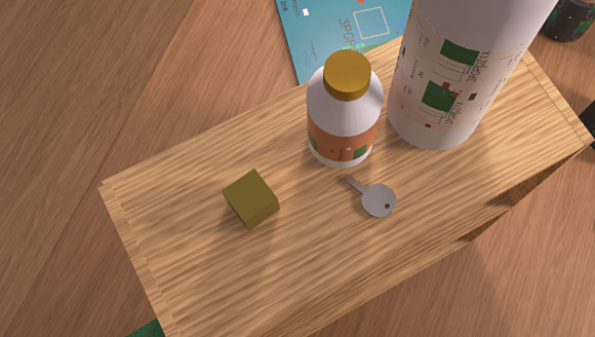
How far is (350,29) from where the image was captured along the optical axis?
910 millimetres

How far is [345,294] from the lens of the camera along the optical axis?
0.600 metres

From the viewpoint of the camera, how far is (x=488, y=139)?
1.503ft

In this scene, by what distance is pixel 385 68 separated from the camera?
482 millimetres

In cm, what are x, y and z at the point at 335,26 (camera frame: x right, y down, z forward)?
(6.1, -22.3, 91.3)

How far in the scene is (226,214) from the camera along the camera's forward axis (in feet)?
1.458

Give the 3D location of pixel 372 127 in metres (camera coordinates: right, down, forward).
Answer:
(0.052, -0.028, 0.401)

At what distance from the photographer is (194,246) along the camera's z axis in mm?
437

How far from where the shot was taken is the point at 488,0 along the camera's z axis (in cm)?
27.8

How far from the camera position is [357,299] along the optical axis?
2.544 ft

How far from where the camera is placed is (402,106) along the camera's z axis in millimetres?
422

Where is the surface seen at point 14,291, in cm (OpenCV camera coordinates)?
(-81.7, 35.6, 174.0)

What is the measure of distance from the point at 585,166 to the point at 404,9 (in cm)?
36.7
